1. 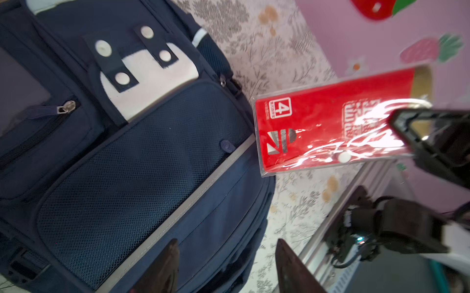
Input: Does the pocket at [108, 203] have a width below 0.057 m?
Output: no
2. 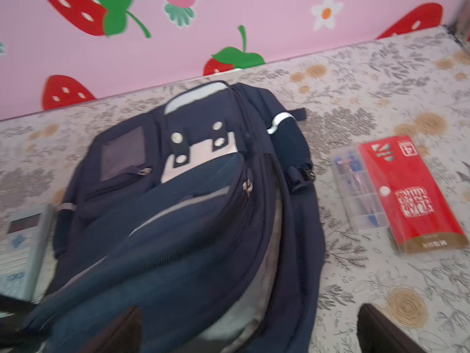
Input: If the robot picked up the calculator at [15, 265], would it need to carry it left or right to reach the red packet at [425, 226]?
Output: right
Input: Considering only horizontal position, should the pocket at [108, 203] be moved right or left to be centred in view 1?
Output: right
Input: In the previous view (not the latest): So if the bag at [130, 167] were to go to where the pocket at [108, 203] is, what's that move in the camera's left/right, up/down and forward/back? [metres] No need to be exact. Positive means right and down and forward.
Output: (-0.01, 0.03, -0.01)
